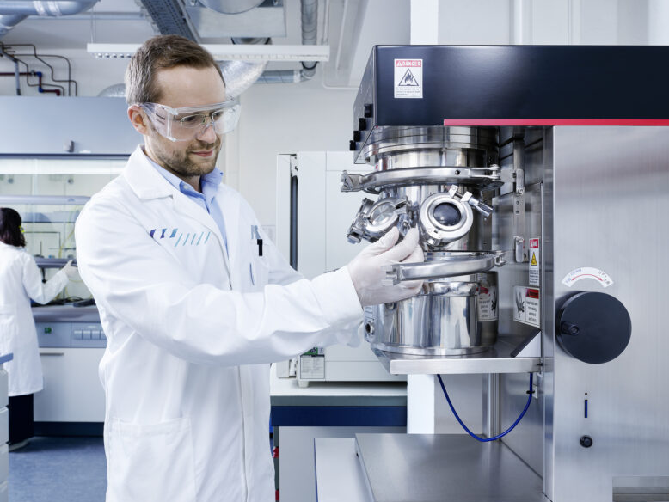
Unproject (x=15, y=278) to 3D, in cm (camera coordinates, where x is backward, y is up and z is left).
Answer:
(-351, -17, 197)

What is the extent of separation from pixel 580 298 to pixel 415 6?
1.07m

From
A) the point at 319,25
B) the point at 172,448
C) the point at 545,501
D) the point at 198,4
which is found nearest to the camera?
the point at 545,501

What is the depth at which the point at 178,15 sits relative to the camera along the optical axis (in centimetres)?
343

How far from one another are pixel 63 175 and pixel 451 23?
357 centimetres

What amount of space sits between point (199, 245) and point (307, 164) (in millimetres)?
851

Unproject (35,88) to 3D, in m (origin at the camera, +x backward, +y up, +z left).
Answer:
(-4.95, 1.41, 2.59)

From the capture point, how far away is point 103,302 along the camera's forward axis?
0.96 m

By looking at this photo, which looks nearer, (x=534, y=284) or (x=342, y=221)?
(x=534, y=284)

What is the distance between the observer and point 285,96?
198 inches

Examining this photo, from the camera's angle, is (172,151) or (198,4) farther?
(198,4)

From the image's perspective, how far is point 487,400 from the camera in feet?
3.79

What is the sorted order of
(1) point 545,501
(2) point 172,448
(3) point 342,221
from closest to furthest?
1. (1) point 545,501
2. (2) point 172,448
3. (3) point 342,221

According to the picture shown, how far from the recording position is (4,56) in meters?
4.83

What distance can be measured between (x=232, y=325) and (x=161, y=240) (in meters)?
0.29

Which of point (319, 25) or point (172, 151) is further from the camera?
point (319, 25)

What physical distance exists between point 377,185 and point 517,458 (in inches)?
23.3

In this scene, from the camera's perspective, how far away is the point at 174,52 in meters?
1.08

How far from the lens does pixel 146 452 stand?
105 centimetres

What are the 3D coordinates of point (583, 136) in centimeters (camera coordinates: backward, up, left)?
(-86, 18, -39)

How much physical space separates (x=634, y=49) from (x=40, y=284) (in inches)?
143

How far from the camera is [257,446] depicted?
3.88 ft

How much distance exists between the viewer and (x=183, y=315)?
0.86 metres
